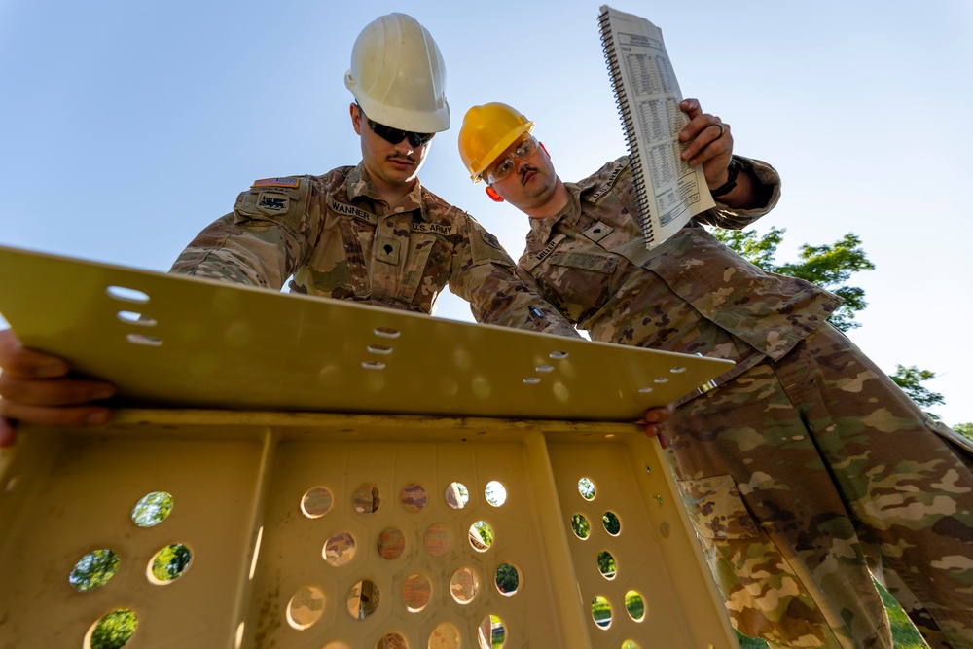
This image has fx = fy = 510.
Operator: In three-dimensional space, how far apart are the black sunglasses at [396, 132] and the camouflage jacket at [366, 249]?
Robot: 24.1 cm.
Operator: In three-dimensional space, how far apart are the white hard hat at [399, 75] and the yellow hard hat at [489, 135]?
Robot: 26.3 cm.
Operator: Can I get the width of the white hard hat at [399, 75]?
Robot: 25.3 cm.
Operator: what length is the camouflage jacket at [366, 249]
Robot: 71.7 cm.
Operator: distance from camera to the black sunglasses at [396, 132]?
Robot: 99.9 cm.
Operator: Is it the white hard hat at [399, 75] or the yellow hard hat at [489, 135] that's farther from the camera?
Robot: The yellow hard hat.
